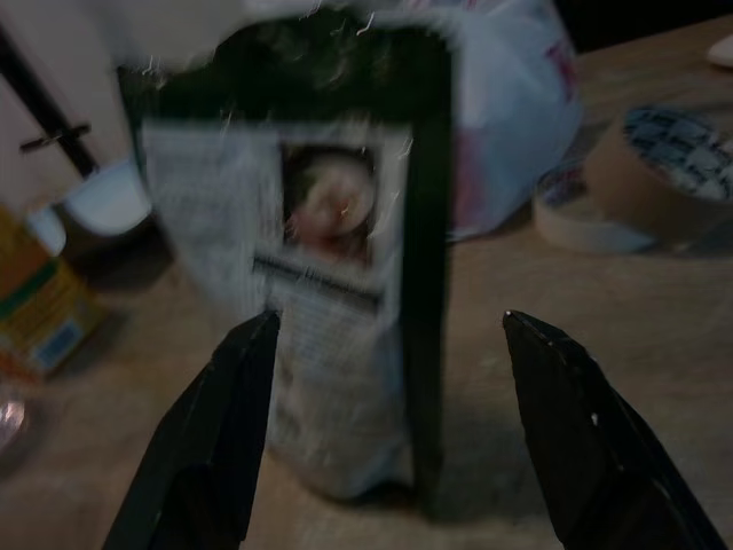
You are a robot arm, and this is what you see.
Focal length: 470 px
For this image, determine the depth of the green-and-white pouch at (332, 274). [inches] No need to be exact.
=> ~5 inches
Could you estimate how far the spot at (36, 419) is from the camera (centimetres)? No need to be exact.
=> ~31 centimetres
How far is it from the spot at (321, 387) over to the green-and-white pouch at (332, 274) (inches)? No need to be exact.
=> ~2 inches
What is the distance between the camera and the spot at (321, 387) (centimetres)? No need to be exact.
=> ~16 centimetres
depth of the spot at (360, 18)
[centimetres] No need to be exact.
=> ~11 centimetres
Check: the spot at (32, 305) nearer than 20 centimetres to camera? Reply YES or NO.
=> NO
